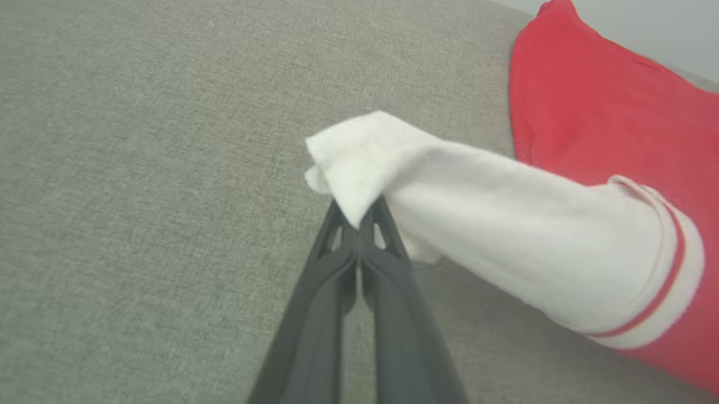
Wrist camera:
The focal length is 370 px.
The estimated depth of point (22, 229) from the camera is 150 mm.
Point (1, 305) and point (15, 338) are 14 mm apart.
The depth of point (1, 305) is 136 mm.
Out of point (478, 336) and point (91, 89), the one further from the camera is point (91, 89).
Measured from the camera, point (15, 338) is 132 mm away.
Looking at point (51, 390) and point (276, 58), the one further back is point (276, 58).
